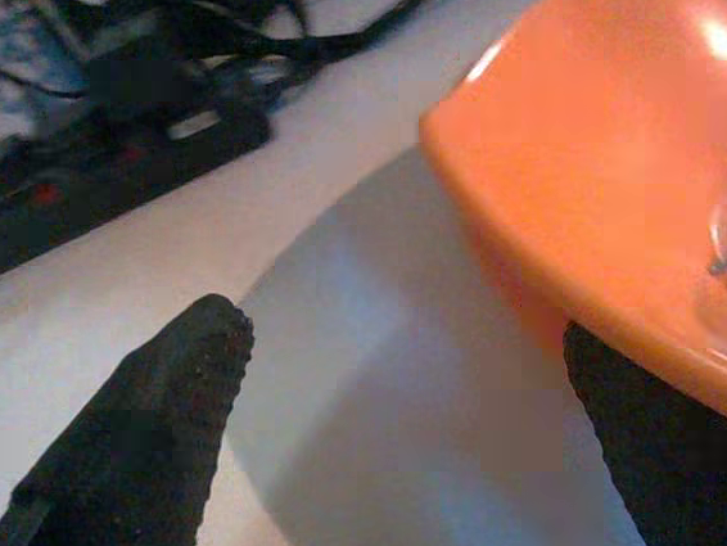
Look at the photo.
whats closer to the camera the surface at x=332, y=519 or the surface at x=233, y=120
(a) the surface at x=233, y=120
(b) the surface at x=332, y=519
b
Depth estimate for the surface at x=703, y=454, please.
(a) 1.2 in
(b) 2.4 in
(c) 0.6 in
b
Give me the range from the camera to the surface at x=341, y=276.
(a) 7.8 in
(b) 3.8 in
a
Quick check: how far is the surface at x=703, y=454 from the surface at x=233, y=120?
(a) 5.1 in
(b) 10.3 in
(c) 2.5 in
(d) 20.9 in
b
How much distance lies between the surface at x=332, y=519 and the surface at x=156, y=120, point to point?
(a) 28.0 in
(b) 4.8 in
(c) 8.7 in
(d) 15.6 in
c
